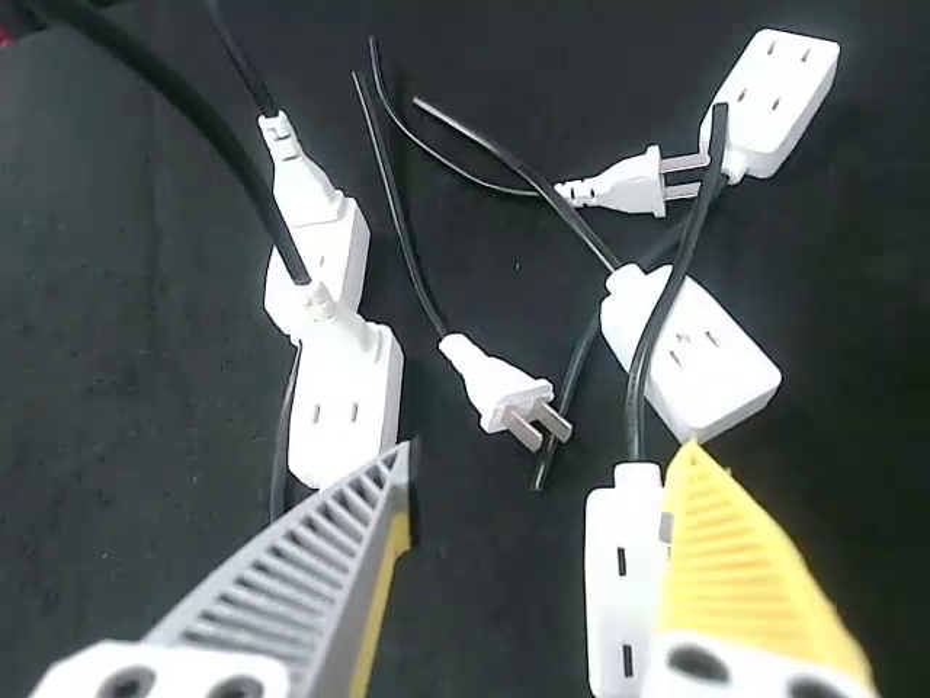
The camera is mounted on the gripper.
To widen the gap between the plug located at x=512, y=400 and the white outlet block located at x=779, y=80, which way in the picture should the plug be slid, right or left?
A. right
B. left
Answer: B
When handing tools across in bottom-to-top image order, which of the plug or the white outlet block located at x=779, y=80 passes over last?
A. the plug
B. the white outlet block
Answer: B
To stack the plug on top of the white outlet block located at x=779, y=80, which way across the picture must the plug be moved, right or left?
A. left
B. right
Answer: B
